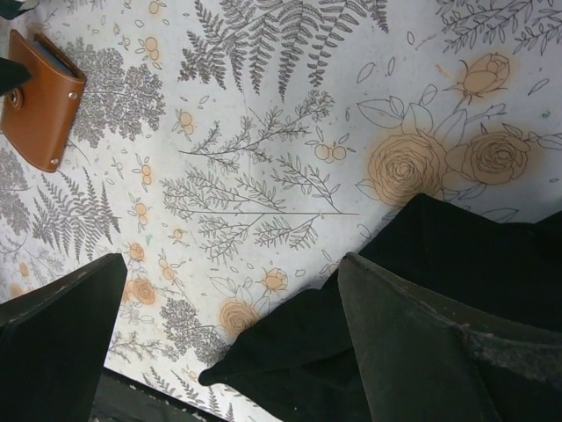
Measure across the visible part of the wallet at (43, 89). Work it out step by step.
True size ≈ 11.4 cm
Opposite edges: (35, 167), (49, 41)
Apparent size = sqrt((49 - 35)^2 + (167 - 41)^2) = 127 px
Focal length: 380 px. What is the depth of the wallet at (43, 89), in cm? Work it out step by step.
Depth = focal length * true size / apparent size = 380 * 11.4 / 127 = 34.1 cm
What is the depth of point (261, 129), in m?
0.25
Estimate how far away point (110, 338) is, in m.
0.13
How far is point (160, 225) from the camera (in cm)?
32.1
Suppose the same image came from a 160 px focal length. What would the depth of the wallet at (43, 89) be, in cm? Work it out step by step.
Depth = focal length * true size / apparent size = 160 * 11.4 / 127 = 14.4 cm
